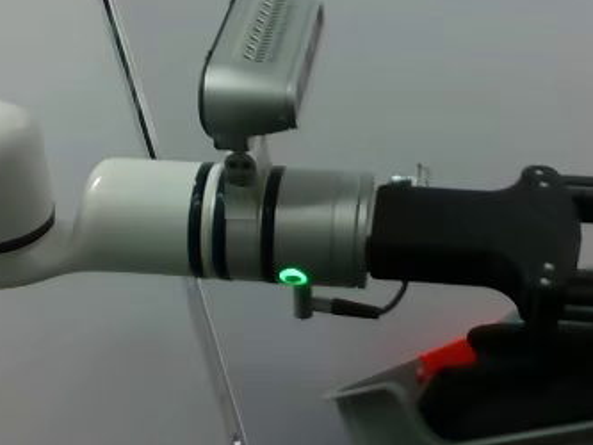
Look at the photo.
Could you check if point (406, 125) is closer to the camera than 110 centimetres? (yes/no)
yes
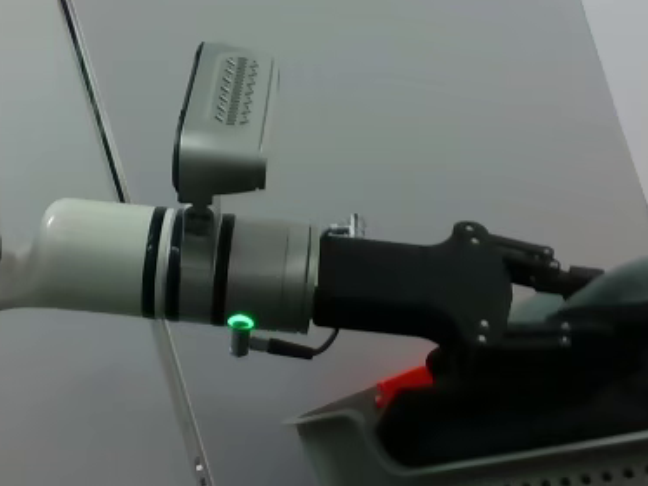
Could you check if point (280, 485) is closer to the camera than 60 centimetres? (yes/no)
no
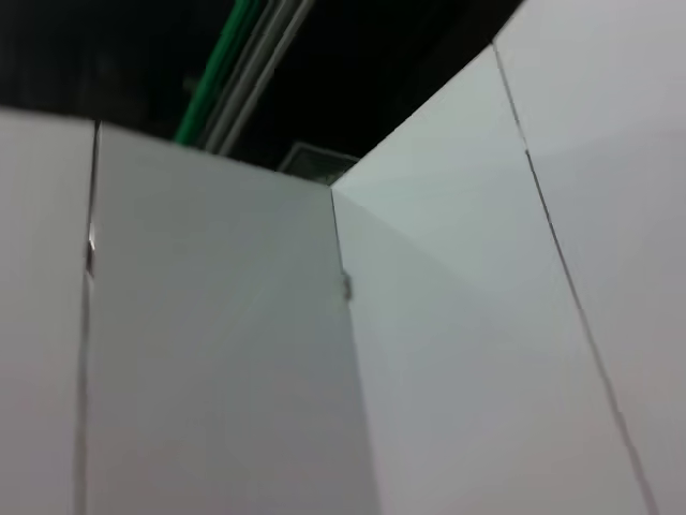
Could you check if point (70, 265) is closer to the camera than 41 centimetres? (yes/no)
no
